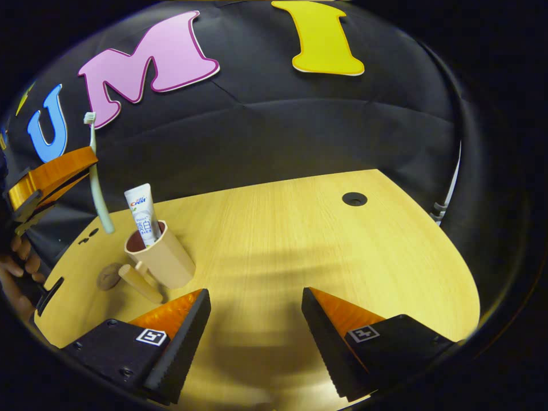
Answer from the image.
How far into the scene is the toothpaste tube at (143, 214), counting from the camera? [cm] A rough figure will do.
Maybe 21 cm.
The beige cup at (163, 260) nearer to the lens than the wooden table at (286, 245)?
yes
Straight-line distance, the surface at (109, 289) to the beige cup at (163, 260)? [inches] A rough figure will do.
approx 8 in
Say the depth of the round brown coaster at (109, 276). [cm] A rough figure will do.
Around 24 cm.
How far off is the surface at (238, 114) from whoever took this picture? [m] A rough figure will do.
It's 0.34 m away.
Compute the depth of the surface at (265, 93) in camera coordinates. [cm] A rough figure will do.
It's about 31 cm away.
